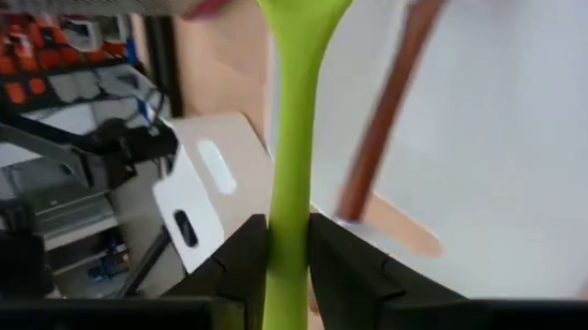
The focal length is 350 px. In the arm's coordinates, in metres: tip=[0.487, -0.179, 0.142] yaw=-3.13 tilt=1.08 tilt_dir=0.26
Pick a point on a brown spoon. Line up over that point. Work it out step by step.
Brown spoon: at (390, 101)
Where the gripper would land: (519, 134)
Error right in the picture ≈ -0.021 m
Error up in the picture ≈ 0.023 m
Picture right, in the arm's axes = (cos(yaw), sin(yaw)) = (cos(-3.13), sin(-3.13)) = (-1.000, -0.012)
Picture up, in the arm's axes = (-sin(yaw), cos(yaw)) = (0.012, -1.000)
Move = error right × picture right + error up × picture up = -0.021 × (-1.000, -0.012) + 0.023 × (0.012, -1.000) = (0.021, -0.023) m
Goal = tip + move = (0.487, -0.179) + (0.021, -0.023) = (0.508, -0.202) m
Length of the move = √(0.021² + (-0.023)²) = 0.031 m
Lined up already (within 0.02 m)? 0.031 ≥ 0.02, so no
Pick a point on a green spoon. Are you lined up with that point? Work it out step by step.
Green spoon: at (298, 101)
Where the gripper would land: (519, 134)
Error right in the picture ≈ -0.010 m
Error up in the picture ≈ 0.038 m
Picture right, in the arm's axes = (cos(yaw), sin(yaw)) = (cos(-3.13), sin(-3.13)) = (-1.000, -0.012)
Picture up, in the arm's axes = (-sin(yaw), cos(yaw)) = (0.012, -1.000)
Move = error right × picture right + error up × picture up = -0.010 × (-1.000, -0.012) + 0.038 × (0.012, -1.000) = (0.010, -0.038) m
Goal = tip + move = (0.487, -0.179) + (0.010, -0.038) = (0.497, -0.217) m
Length of the move = √(0.010² + (-0.038)²) = 0.039 m
Lined up (within 0.02 m)? 0.039 ≥ 0.02, so no
